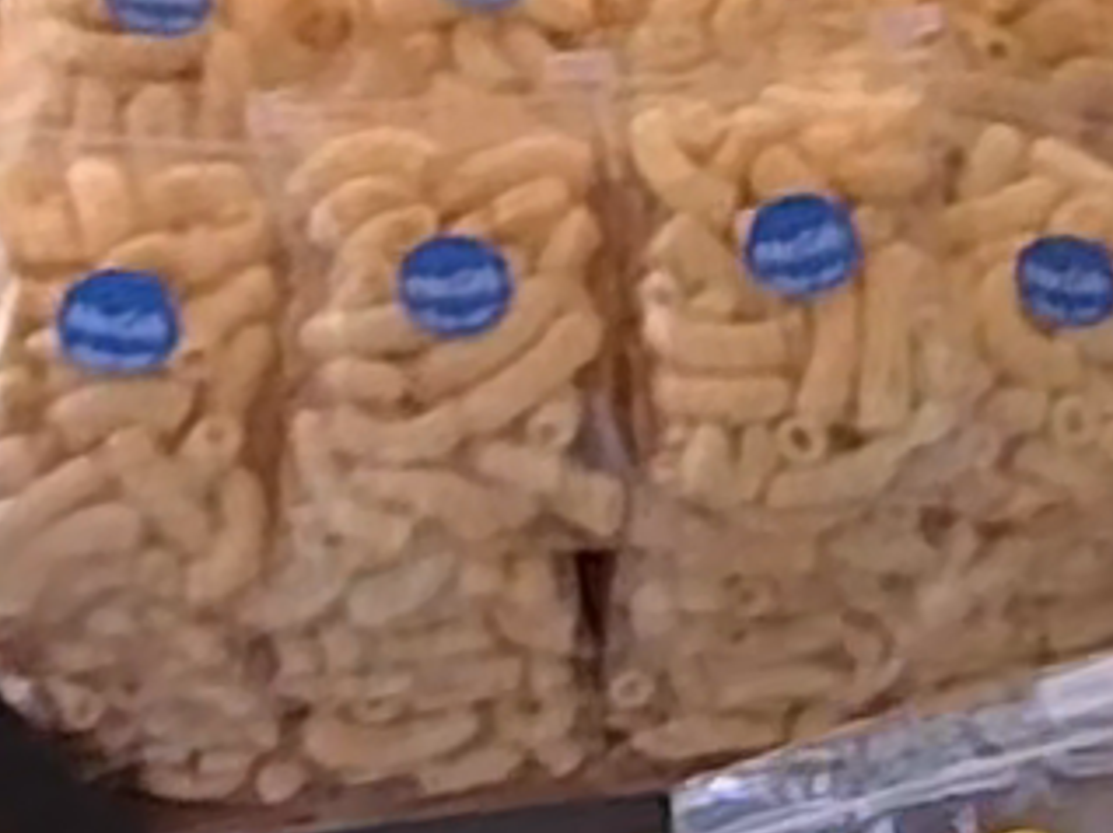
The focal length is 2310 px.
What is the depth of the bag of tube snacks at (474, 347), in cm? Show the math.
Endpoints: (460, 84), (460, 541)
True size ≈ 12.0 cm
Size in pixels = 541 - 84 = 457 px
Distance = focal length * true size / size in pixels = 2310 * 12.0 / 457 = 60.7 cm
